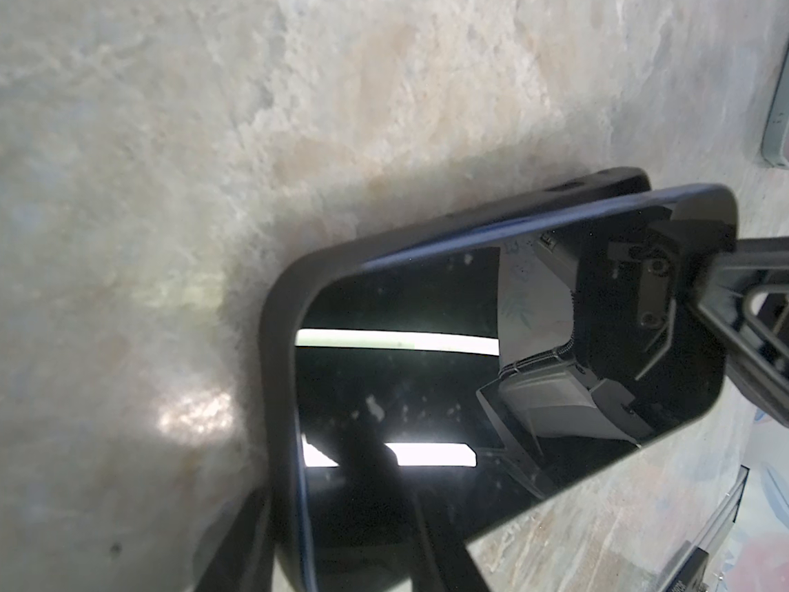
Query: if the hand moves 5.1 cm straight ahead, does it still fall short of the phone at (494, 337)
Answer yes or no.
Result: no
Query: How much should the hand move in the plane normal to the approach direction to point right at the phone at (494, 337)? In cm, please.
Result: 3.8 to the right; 2.0 up
